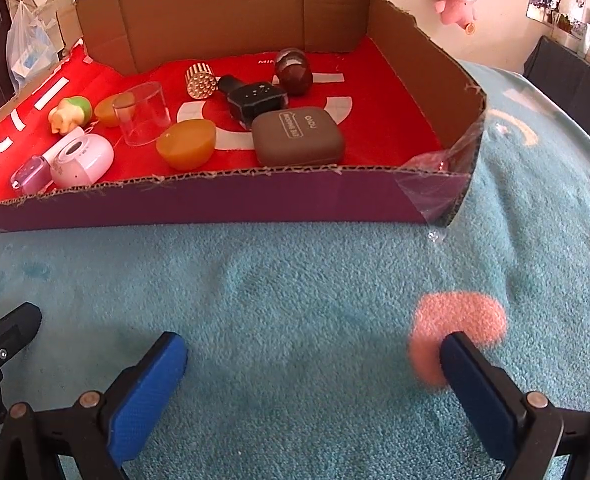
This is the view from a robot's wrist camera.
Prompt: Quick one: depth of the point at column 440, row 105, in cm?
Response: 12.3

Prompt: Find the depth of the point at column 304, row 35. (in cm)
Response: 27.6

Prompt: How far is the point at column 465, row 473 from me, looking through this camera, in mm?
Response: 70

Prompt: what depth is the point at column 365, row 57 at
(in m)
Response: 0.256

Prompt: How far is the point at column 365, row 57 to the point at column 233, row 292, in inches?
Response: 10.2

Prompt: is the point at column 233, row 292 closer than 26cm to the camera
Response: yes

